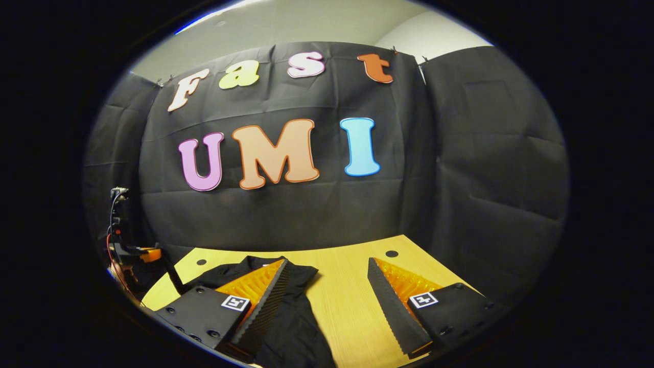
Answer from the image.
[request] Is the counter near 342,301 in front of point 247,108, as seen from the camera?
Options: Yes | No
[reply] Yes
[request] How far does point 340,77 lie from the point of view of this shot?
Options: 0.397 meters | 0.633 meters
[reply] 0.633 meters
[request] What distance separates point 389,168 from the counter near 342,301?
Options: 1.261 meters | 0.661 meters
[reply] 0.661 meters
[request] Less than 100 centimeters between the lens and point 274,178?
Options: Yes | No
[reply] Yes
